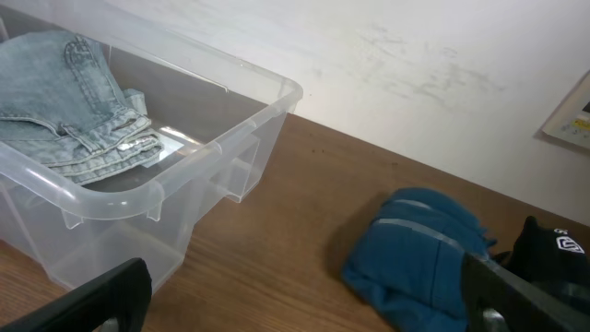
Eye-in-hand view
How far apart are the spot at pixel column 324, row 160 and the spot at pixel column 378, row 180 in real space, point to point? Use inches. It's about 3.9 inches.
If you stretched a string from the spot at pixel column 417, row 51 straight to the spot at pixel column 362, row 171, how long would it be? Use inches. Roughly 9.4 inches in a straight line.
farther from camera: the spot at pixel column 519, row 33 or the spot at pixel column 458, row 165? It's the spot at pixel column 458, row 165.
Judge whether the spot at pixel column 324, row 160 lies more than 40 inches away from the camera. nope
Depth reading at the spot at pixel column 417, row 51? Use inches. Approximately 20.9 inches.
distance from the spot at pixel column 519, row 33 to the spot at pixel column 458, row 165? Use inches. They're about 9.9 inches apart.
